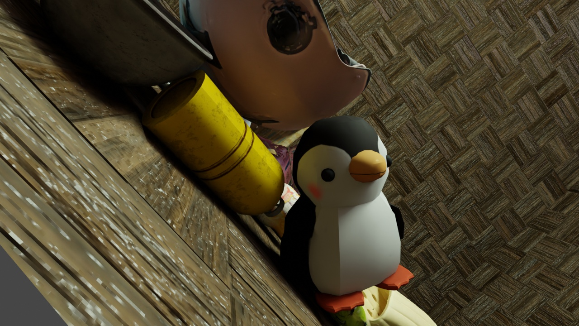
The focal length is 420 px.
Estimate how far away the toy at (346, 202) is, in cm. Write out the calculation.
Edge pixels: (319, 119), (356, 306)
True size ≈ 21.0 cm
Size in pixels = √((356 − 319)² + (306 − 119)²) = 191 px
Depth = focal length × true size / size in pixels = 420 × 21.0 / 191 = 46.2 cm
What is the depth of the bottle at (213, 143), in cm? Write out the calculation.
Edge pixels: (161, 91), (276, 207)
True size ≈ 15.8 cm
Size in pixels = √((276 − 161)² + (207 − 91)²) = 163 px
Depth = focal length × true size / size in pixels = 420 × 15.8 / 163 = 40.7 cm
